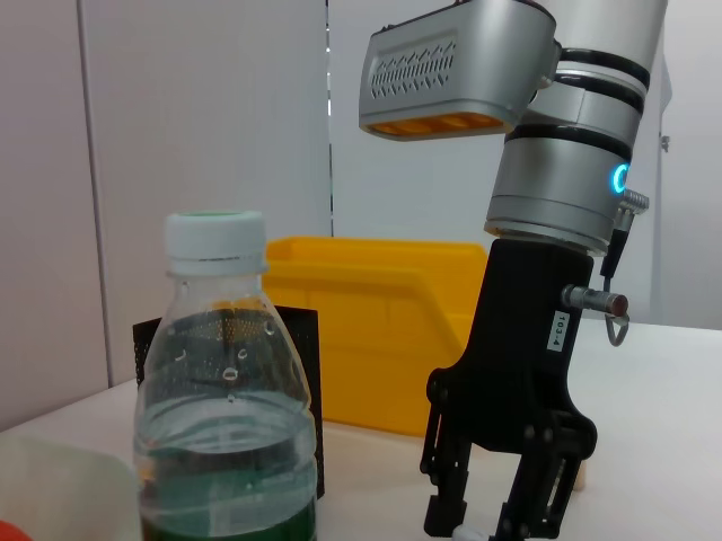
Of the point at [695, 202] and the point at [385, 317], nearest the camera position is the point at [385, 317].
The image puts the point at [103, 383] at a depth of 58.9 centimetres.
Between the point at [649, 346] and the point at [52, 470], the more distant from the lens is the point at [649, 346].
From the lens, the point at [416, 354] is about 45.5 centimetres away.
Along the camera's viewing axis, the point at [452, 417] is 30.3 centimetres out.
